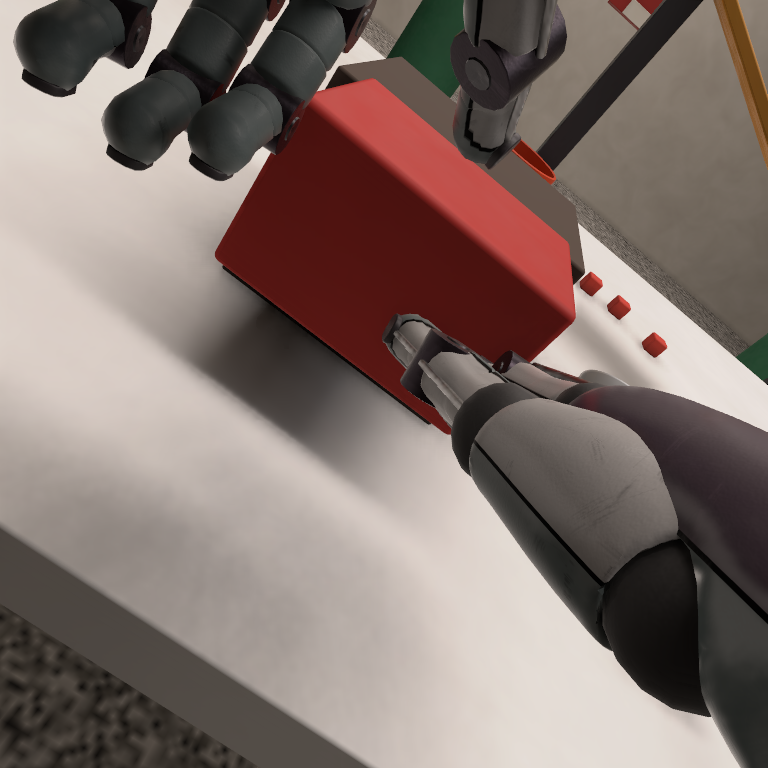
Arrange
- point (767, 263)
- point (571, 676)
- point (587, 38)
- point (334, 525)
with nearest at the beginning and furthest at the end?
point (334, 525) → point (571, 676) → point (587, 38) → point (767, 263)

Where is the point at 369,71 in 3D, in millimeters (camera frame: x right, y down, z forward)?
(-9, -185, 353)

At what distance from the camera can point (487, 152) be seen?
0.15m

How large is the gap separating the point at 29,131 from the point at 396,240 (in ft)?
0.90

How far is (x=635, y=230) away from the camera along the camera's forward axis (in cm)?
756.4

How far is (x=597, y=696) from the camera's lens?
0.34m

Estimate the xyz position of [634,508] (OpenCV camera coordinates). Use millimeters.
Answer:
(35, 17, 82)

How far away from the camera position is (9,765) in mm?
841

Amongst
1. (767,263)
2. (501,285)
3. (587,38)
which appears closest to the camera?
(501,285)

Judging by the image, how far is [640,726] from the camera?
1.143 feet

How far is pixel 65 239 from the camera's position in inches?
13.01

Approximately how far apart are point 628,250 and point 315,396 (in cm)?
754.8

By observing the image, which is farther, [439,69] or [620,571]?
[439,69]

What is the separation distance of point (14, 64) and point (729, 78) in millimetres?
8013

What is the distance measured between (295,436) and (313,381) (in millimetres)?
53

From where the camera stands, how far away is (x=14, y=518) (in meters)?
0.22

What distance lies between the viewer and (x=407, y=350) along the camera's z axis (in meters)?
0.17

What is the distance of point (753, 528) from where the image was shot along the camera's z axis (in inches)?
2.69

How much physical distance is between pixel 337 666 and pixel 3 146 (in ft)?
1.13

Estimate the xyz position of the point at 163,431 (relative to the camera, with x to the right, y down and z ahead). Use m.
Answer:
(-0.105, 0.023, 0.285)

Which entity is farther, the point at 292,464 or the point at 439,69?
the point at 439,69

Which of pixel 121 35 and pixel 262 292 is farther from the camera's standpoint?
pixel 262 292
